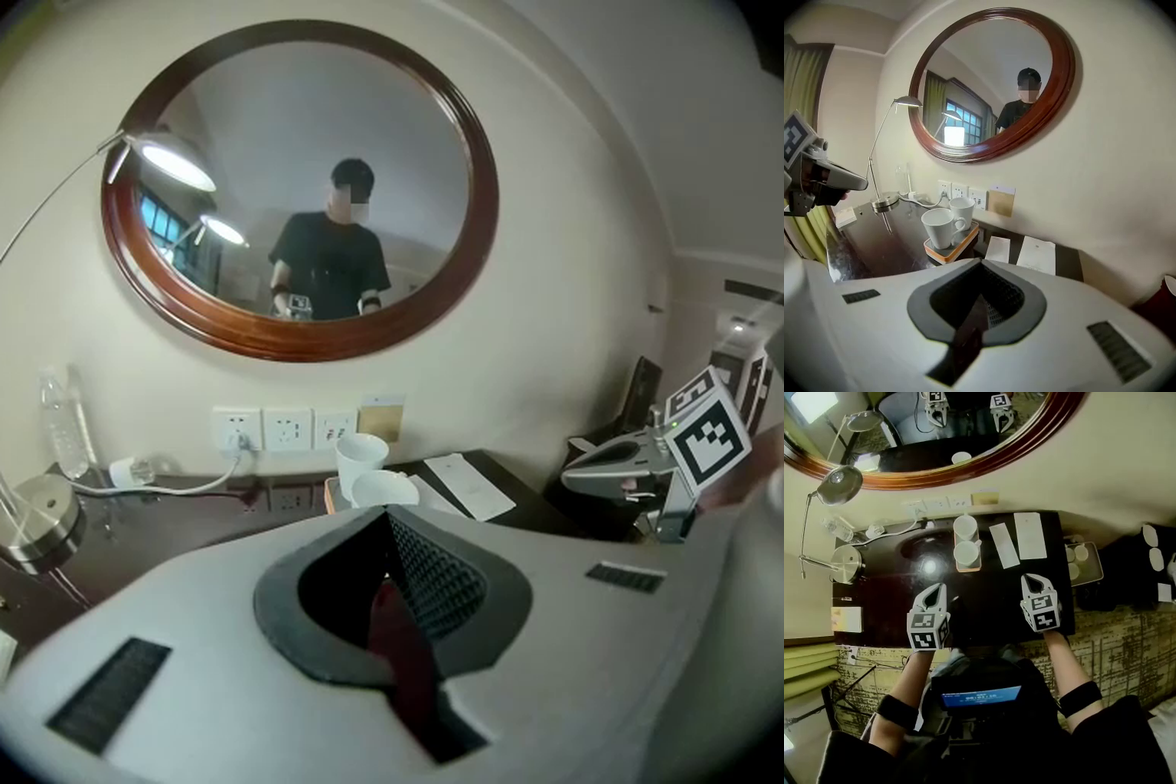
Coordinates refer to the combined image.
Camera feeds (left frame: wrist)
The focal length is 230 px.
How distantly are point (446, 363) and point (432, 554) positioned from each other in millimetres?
486

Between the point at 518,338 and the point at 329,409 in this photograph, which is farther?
the point at 518,338

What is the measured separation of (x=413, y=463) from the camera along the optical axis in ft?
1.829

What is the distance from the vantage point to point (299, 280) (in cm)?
34.3

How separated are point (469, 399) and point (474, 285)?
0.285m

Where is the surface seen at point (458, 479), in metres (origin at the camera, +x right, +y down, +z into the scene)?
(0.156, 0.207, 0.513)

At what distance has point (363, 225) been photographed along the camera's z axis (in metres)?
0.355

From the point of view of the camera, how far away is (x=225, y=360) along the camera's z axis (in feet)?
1.126

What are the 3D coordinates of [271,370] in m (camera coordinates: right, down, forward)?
(-0.214, -0.039, 0.381)

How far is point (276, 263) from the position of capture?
32.1 centimetres

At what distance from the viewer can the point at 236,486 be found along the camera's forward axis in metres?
0.377

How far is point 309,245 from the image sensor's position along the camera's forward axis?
33.2 cm

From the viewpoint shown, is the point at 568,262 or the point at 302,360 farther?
the point at 568,262

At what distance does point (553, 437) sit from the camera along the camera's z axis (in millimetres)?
893

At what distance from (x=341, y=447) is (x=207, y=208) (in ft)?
1.483

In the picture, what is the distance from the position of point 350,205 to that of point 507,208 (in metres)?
0.417

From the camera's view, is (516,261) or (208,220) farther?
(516,261)
